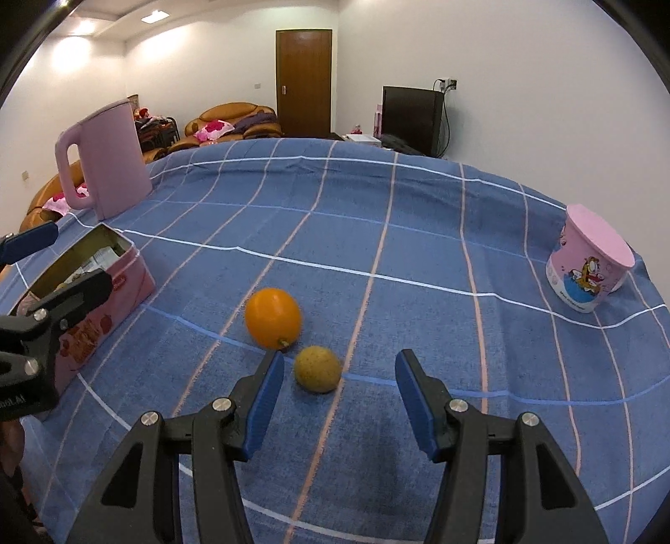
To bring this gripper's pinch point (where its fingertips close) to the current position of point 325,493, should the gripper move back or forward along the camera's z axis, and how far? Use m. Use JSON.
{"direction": "back", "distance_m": 0.033}

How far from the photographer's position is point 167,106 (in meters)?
2.618

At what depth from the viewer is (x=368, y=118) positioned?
7.837 feet

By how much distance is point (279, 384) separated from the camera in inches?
4.11

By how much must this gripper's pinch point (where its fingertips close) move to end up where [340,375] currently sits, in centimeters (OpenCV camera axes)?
(0.0, 1.1, 0.6)

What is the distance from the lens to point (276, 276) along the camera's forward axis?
209mm

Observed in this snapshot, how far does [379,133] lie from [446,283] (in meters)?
2.228

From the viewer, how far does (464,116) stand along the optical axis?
107.6 cm

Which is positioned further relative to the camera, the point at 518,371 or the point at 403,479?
the point at 518,371

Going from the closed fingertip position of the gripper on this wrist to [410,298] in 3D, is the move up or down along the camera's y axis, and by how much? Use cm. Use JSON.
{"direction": "up", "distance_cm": 2.8}

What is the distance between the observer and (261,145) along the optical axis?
340 millimetres

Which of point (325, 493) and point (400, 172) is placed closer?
point (325, 493)

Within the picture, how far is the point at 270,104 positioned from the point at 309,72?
2.713 feet

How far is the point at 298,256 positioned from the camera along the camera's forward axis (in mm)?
228

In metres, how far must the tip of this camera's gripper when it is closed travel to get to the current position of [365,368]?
0.028

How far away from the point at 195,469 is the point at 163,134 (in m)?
4.221

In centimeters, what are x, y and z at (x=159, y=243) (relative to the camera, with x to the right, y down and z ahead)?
(-21.2, -5.3, 24.9)

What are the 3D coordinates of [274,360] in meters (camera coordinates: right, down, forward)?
(-0.027, 0.031, 0.104)

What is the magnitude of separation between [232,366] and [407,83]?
222.4 centimetres

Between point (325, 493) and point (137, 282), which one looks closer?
point (325, 493)

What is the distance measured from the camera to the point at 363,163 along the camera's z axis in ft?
0.975

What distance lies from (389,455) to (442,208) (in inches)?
10.33

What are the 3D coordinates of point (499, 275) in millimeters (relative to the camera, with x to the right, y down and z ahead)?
(158, -13, 215)

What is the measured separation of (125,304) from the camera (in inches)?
6.57

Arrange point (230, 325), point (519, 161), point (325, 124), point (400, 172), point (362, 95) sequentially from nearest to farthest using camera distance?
point (230, 325) → point (400, 172) → point (519, 161) → point (362, 95) → point (325, 124)

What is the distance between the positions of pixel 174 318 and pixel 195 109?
441.2 centimetres

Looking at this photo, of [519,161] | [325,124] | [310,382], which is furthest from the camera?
[325,124]
